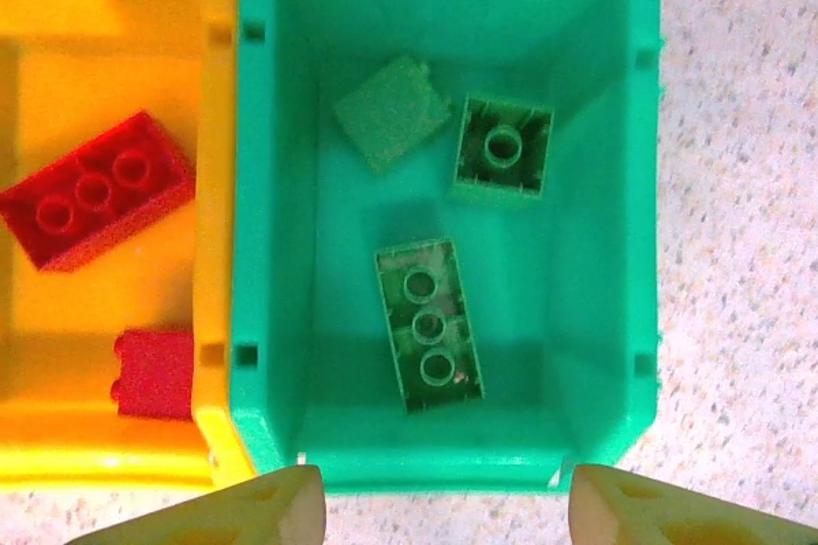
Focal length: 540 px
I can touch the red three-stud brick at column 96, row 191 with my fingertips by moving 13.1 cm left, 1.9 cm up and 12.7 cm forward.
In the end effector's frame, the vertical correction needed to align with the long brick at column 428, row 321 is 2.9 cm down.
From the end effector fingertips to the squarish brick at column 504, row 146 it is 13.4 cm.
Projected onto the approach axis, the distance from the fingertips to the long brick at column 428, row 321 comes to 11.2 cm.
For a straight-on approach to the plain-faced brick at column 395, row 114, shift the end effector 1.9 cm left and 4.3 cm up.
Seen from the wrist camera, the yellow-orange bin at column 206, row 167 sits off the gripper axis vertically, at 3.9 cm up.
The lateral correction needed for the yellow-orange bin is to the left.
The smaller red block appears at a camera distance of 18.7 cm.
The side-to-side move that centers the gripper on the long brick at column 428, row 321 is 0.6 cm left.
